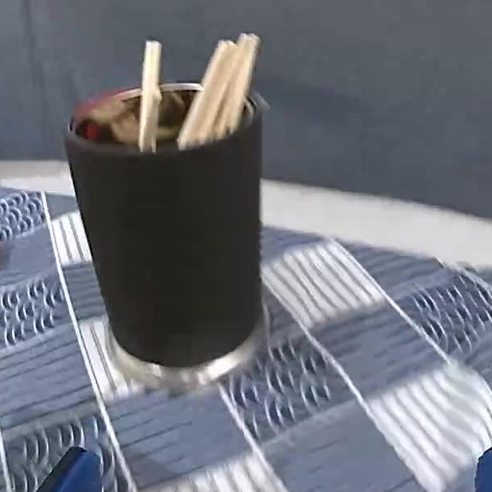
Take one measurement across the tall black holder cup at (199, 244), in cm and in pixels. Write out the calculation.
Actual size: about 9.6 cm
Opposite edges: (93, 259), (260, 236)
Size in pixels = sqrt((260 - 93)^2 + (259 - 236)^2) = 169 px
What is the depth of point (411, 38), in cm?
34.8
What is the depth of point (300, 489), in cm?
26.6
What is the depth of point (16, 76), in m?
0.468
